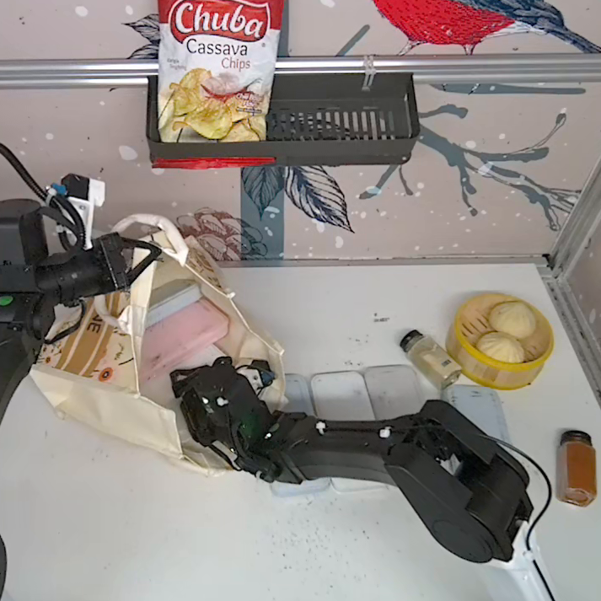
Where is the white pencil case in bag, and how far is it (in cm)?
(197, 588), 81.2 cm
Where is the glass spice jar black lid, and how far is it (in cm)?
(428, 357), 104.1 cm
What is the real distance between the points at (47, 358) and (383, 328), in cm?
59.7
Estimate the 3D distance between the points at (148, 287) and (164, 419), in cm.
17.7
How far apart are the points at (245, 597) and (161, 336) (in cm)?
41.0
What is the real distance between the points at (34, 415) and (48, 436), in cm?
4.2
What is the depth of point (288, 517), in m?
0.902
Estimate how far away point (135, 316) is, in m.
0.778
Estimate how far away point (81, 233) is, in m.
0.701
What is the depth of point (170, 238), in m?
0.808
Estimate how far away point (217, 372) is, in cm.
77.8
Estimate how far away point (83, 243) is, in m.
0.707
